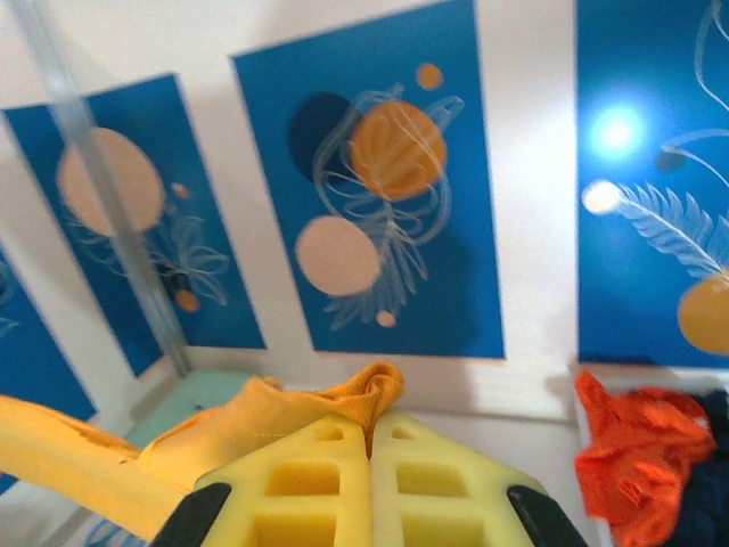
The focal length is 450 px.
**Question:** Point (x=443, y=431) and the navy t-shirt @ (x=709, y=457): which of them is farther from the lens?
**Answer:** Probably point (x=443, y=431).

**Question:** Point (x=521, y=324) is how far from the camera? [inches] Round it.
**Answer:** Estimated at 32 inches.

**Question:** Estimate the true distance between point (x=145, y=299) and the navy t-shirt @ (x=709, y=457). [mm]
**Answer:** 1117 millimeters

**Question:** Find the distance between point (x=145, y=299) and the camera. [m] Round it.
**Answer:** Maybe 1.07 meters.

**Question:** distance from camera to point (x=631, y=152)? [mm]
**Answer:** Depth: 628 millimeters.

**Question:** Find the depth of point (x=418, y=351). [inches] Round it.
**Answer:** Point (x=418, y=351) sits about 36 inches away.

